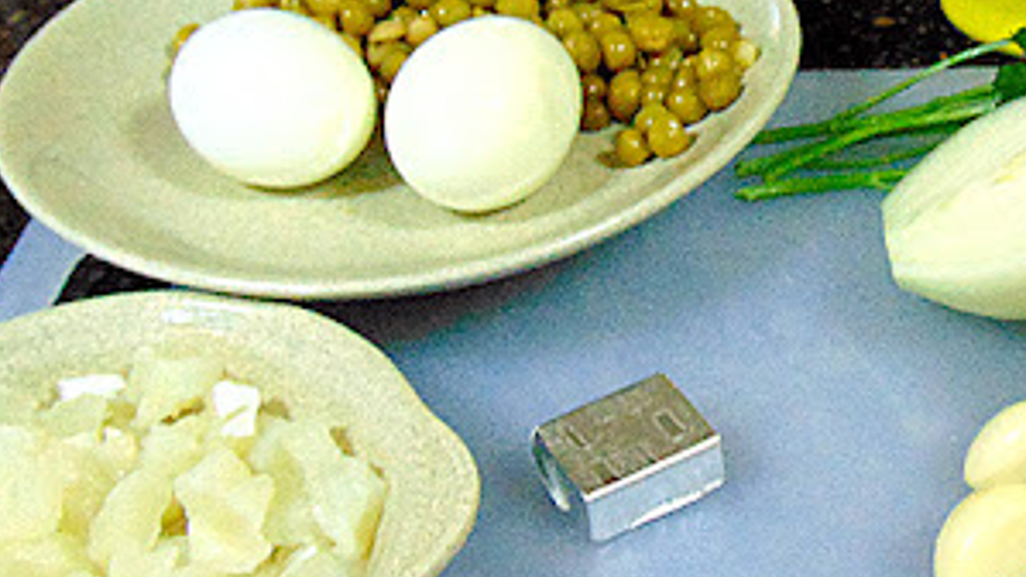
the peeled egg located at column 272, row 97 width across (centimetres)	4.4
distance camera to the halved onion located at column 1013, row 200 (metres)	0.423
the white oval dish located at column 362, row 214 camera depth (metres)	0.459
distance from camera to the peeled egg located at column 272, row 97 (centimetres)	44.6
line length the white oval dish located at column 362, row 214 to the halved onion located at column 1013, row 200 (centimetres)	16.3
